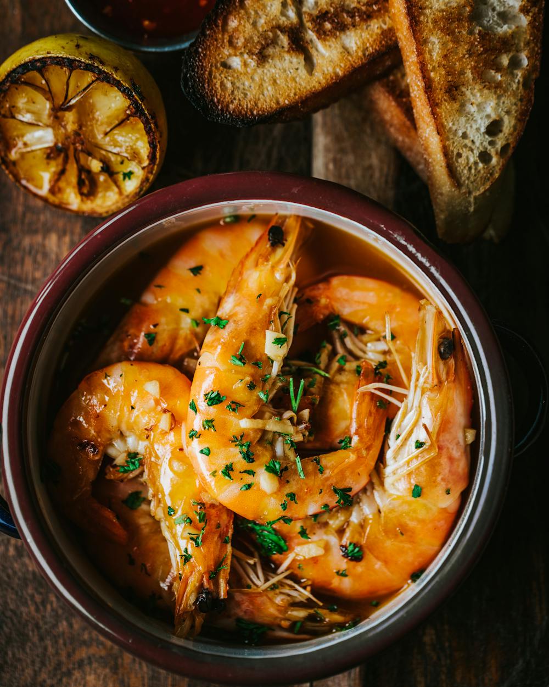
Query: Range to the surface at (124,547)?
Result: The depth is 34.8cm.
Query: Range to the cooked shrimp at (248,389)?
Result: The depth is 33.2cm.
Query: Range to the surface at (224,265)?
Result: The depth is 35.9cm.
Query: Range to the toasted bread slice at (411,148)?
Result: The depth is 38.3cm.
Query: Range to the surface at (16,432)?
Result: The depth is 33.0cm.
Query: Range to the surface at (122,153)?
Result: The depth is 36.5cm.
